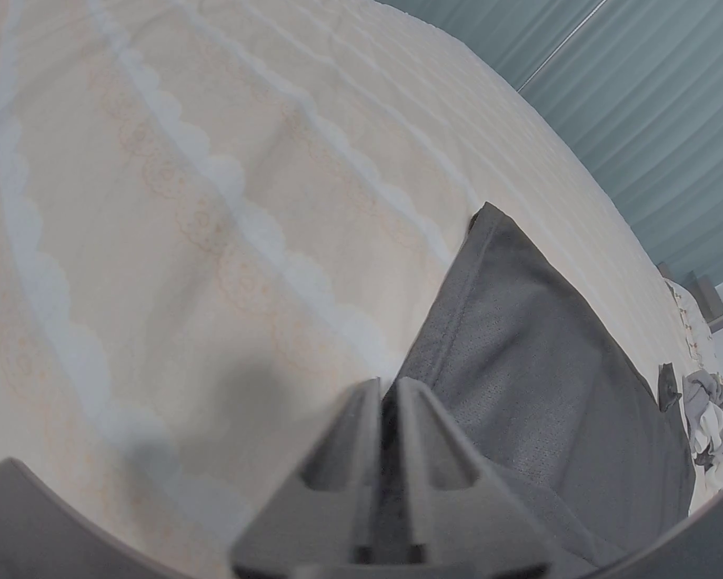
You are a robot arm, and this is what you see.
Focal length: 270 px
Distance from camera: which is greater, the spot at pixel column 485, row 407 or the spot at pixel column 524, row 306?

The spot at pixel column 524, row 306

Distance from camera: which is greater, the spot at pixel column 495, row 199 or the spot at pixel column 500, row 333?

The spot at pixel column 495, row 199

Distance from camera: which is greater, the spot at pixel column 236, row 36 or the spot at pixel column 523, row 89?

The spot at pixel column 523, row 89

